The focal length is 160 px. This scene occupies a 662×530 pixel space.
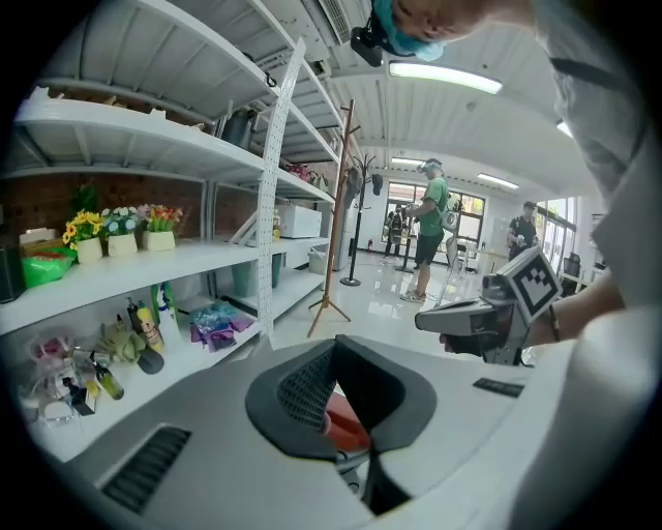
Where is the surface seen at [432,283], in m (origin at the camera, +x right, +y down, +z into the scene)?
(1.838, 0.315, 2.616)

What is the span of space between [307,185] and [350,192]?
308mm

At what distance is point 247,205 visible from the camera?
1296 mm

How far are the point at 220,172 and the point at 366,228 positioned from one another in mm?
4513

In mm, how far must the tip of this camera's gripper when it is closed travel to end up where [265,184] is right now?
782

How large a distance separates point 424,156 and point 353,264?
3621 millimetres

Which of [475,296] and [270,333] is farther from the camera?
[475,296]

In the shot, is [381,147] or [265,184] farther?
[381,147]

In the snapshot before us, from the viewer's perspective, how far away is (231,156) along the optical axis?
45.7 centimetres

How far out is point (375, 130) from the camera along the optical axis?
8.438 feet

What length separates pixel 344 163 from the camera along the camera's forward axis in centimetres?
95.4

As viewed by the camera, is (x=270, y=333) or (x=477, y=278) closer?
(x=270, y=333)

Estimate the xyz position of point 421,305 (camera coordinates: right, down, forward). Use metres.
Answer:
(1.039, 0.472, 1.686)

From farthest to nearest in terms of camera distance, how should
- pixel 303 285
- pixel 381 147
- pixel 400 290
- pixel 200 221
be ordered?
1. pixel 381 147
2. pixel 400 290
3. pixel 303 285
4. pixel 200 221

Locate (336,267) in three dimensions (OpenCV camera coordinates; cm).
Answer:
(4.7, 2.4, 257.8)

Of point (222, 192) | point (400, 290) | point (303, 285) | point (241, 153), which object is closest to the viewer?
point (241, 153)

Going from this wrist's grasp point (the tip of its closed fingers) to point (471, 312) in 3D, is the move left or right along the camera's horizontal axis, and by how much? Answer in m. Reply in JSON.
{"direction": "right", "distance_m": 0.161}

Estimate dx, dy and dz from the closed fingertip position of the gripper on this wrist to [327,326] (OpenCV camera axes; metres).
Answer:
(-0.059, 0.420, 1.065)

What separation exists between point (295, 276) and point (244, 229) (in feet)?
3.048

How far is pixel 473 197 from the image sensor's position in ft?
13.147

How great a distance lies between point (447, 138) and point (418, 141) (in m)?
0.620

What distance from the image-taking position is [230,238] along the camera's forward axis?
3.305 feet

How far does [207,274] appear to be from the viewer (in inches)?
38.25

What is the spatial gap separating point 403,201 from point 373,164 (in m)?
1.473

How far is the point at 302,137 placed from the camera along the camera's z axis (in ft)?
3.342

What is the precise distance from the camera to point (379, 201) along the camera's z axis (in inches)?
178.92

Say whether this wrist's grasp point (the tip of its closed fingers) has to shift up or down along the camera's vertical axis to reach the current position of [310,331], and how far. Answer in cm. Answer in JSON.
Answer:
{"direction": "down", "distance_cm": 40.9}
